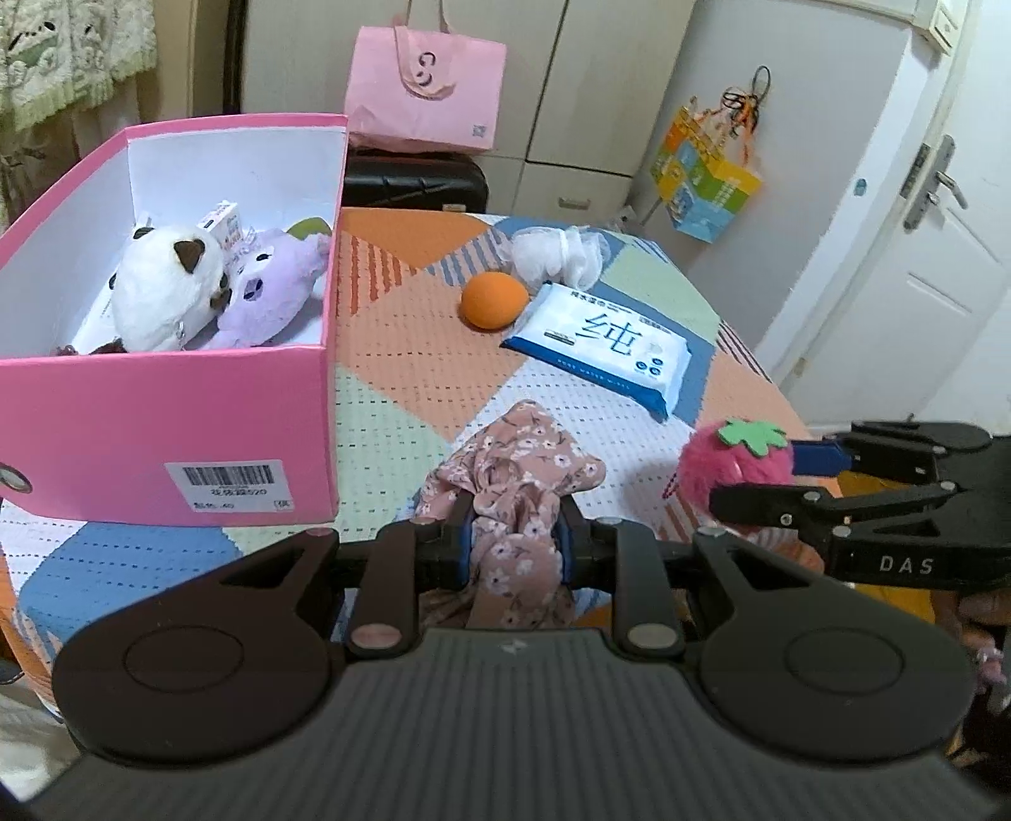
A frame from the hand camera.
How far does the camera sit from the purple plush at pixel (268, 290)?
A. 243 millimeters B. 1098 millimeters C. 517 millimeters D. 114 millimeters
A.
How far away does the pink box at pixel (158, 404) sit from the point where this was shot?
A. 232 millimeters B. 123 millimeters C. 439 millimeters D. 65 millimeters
B.
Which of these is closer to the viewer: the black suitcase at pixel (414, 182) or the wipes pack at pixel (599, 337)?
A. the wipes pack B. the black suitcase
A.
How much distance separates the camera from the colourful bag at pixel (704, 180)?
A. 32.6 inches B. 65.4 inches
A.
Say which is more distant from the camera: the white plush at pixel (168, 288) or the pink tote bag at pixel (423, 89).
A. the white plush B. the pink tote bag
B.
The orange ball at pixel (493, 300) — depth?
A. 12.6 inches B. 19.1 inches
A.
